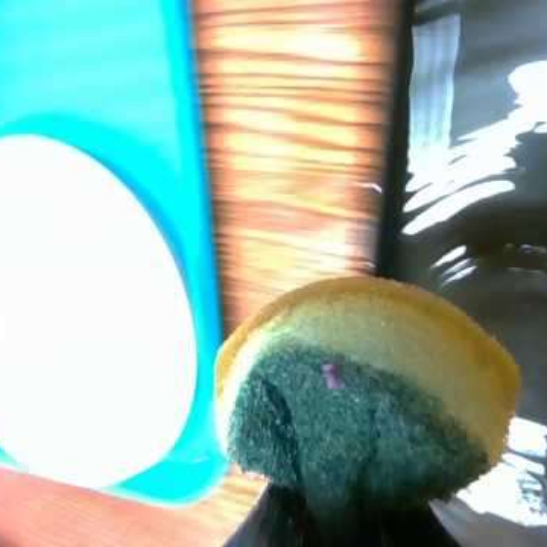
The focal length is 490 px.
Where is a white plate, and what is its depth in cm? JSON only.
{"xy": [69, 359], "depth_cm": 29.1}
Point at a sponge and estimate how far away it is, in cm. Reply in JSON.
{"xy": [369, 382], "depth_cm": 7.2}
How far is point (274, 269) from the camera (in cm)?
22.8
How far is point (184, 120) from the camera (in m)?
0.228
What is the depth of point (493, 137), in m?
0.179
